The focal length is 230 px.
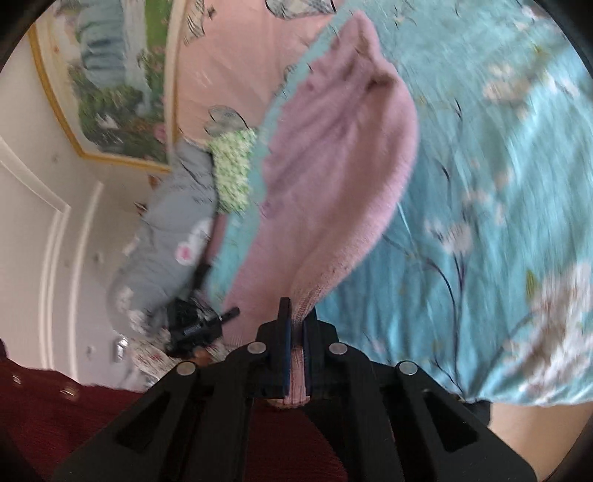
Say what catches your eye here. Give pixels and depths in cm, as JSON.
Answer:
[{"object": "green-patterned cushion", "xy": [234, 171], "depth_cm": 82.8}, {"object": "grey quilt", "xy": [167, 237], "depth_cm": 74.9}]

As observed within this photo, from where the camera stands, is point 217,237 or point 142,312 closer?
point 142,312

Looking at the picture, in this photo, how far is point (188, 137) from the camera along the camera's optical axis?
30.93 inches

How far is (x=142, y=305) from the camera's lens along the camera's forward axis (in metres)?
0.542

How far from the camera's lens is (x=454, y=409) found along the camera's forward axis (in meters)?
0.042

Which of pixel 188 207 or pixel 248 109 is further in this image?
pixel 188 207

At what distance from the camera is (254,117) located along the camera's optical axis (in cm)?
69.3

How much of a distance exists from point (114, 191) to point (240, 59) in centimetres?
204.4

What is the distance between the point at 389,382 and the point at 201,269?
2.785 feet

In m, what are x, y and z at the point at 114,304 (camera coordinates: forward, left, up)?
(0.540, 0.573, -0.188)

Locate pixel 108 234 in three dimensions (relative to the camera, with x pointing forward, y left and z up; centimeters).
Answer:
(187.3, 203.4, 11.7)

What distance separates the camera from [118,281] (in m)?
0.603

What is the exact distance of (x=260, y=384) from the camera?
0.213 feet

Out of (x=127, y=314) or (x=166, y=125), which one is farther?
(x=166, y=125)

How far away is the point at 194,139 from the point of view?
79.9cm

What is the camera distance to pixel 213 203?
83.0cm

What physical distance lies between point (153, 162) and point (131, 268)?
3.510ft

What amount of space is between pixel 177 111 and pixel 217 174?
1.027 ft
